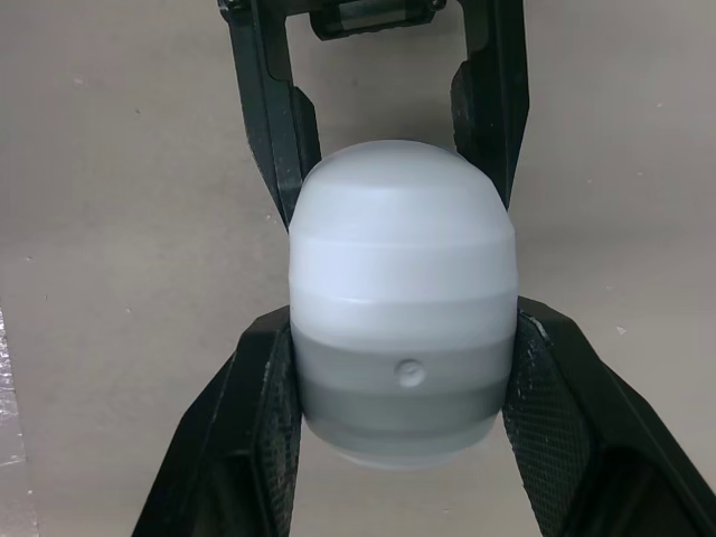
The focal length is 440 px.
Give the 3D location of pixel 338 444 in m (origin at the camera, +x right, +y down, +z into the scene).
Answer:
(-0.004, 0.032, 0.080)

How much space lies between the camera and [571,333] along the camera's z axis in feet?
0.239

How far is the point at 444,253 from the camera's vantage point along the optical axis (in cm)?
7.1

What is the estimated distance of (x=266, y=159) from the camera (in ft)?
0.335

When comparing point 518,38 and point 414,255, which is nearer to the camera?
point 414,255

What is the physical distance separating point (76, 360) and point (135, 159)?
8.8 centimetres

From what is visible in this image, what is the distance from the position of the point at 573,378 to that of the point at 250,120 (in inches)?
3.36

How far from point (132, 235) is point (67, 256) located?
2.8 centimetres

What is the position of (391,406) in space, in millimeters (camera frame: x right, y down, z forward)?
(5, 23, 73)

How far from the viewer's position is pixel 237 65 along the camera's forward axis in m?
0.102

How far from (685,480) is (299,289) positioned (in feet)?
0.206

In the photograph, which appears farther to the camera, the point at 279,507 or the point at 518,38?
the point at 518,38

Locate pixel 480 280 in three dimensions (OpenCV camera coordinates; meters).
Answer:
(0.020, 0.002, 0.073)

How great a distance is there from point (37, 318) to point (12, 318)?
1.0cm

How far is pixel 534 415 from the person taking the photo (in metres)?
0.074

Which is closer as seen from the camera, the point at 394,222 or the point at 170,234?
the point at 394,222

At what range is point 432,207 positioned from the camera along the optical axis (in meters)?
0.073

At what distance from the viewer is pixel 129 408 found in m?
0.186

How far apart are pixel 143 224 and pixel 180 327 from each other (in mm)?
44

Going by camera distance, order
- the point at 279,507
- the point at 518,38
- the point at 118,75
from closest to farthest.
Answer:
1. the point at 279,507
2. the point at 518,38
3. the point at 118,75

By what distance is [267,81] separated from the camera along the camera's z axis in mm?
101

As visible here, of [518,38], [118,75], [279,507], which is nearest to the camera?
[279,507]

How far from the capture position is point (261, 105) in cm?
10.1
